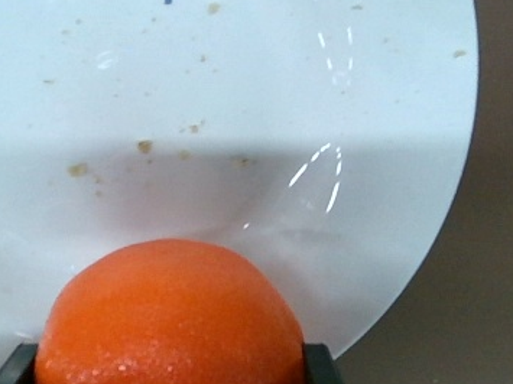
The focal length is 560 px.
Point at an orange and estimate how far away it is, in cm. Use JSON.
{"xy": [171, 373], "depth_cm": 12.7}
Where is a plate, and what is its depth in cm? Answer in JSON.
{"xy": [59, 33], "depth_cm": 18.3}
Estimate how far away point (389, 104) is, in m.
0.180
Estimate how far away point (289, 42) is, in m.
0.189
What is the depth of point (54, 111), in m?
0.189
